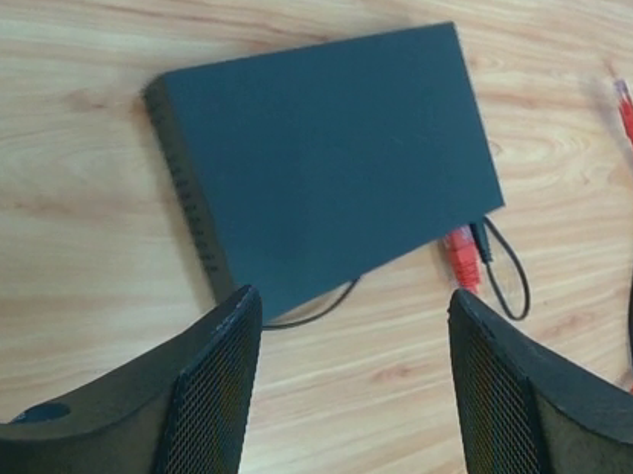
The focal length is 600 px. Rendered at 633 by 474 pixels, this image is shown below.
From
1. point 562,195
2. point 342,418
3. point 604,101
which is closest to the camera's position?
point 342,418

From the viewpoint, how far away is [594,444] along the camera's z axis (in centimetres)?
6.0

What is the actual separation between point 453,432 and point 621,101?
0.270 metres

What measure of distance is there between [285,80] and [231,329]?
0.477 ft

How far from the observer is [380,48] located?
26.9cm

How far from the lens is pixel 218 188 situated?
22.2 centimetres

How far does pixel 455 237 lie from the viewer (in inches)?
11.76

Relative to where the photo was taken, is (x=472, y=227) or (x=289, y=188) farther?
(x=472, y=227)

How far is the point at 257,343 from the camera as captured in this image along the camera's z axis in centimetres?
14.9

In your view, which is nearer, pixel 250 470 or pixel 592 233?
pixel 250 470

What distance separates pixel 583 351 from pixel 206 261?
26.5 cm

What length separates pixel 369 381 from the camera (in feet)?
0.933

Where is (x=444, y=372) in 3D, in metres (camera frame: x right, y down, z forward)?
(0.068, 0.072, 0.311)

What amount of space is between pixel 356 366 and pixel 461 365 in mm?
150

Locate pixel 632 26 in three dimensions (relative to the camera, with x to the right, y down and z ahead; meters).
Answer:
(0.244, -0.163, 0.439)

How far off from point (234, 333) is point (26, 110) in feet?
0.458

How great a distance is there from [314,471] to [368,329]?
0.223 ft

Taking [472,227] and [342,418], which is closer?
[342,418]

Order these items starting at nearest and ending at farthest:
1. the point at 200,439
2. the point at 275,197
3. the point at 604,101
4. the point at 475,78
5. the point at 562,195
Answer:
the point at 200,439 → the point at 275,197 → the point at 475,78 → the point at 562,195 → the point at 604,101

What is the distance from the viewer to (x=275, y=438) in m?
0.256

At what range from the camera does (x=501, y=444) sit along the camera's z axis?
3.87 inches

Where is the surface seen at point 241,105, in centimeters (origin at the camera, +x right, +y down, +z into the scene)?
(-2.8, -5.0, 23.0)

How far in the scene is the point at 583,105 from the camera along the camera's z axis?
39.6cm
